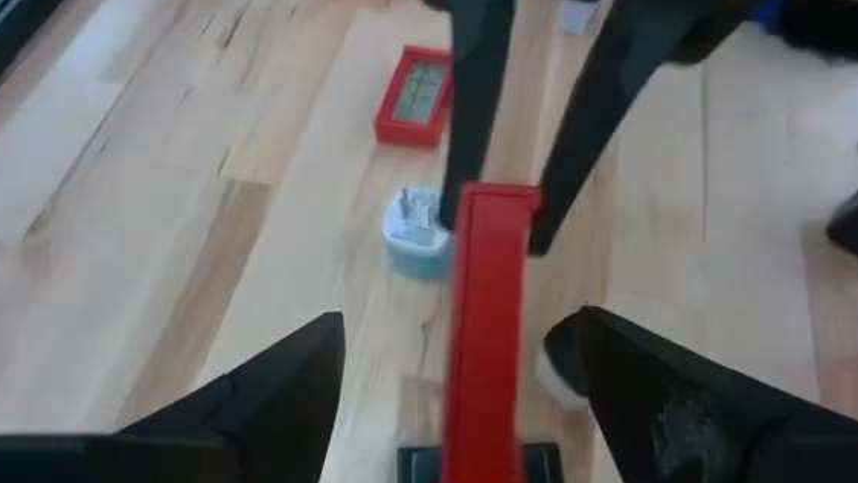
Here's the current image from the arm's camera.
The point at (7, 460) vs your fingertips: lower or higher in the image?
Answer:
Lower
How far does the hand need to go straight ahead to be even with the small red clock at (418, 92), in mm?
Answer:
196 mm
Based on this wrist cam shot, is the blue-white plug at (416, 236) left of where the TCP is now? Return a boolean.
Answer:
True
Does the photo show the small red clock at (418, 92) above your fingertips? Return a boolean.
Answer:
True
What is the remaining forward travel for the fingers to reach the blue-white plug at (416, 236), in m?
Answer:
0.10 m
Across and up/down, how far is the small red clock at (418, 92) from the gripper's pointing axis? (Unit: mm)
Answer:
12 mm left, 39 mm up
